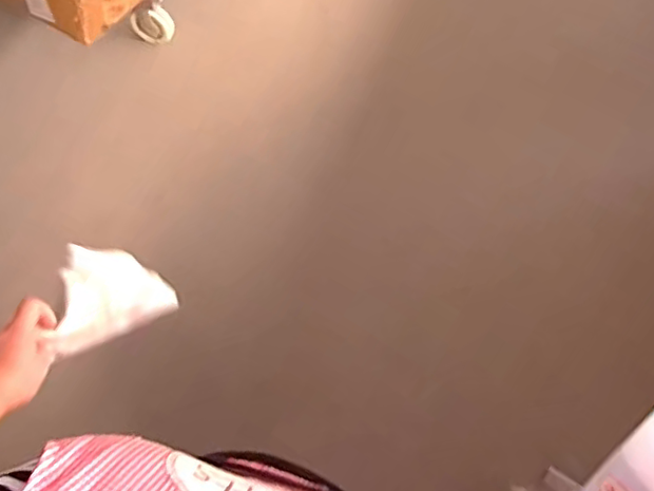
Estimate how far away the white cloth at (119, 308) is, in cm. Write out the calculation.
Opposite edges: (46, 344), (175, 291)
Physical size ~ 18.2 cm
Apparent size = sqrt((175 - 46)**2 + (344 - 291)**2) = 139 px
Focal length ~ 610 px
Depth = focal length * physical size / apparent size = 610 * 18.2 / 139 = 79.9 cm
